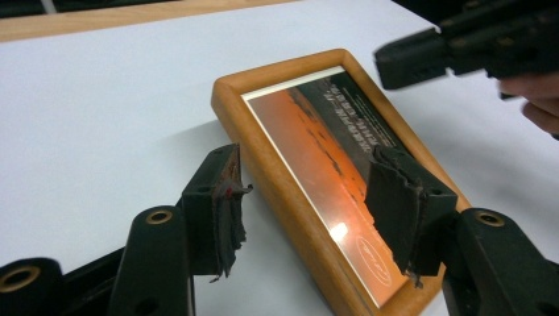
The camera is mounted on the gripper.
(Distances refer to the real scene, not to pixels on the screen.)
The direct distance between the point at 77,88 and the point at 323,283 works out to 246 mm.
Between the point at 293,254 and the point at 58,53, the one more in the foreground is the point at 293,254.
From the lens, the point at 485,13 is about 172 mm away.
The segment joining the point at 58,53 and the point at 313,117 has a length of 250 mm.
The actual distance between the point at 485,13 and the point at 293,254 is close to 188 mm.
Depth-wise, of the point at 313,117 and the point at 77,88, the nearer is the point at 313,117.
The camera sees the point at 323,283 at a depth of 150 mm.
